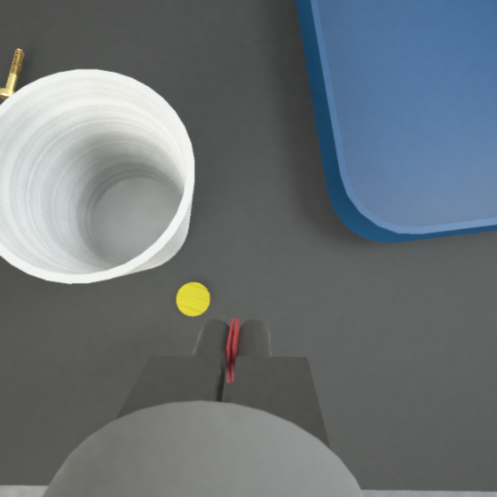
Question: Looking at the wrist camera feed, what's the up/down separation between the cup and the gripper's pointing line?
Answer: Up 6.4cm.

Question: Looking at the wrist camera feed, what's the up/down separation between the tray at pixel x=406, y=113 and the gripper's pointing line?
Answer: Up 10.2cm.

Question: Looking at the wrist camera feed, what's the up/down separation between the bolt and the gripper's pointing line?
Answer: Up 12.2cm.

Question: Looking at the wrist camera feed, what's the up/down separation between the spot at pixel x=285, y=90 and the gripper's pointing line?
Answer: Up 11.6cm.

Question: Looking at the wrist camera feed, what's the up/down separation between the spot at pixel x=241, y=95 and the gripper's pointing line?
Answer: Up 11.3cm.

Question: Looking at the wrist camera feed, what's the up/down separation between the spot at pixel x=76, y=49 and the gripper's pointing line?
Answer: Up 14.1cm.

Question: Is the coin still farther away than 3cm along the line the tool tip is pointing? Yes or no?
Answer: Yes.

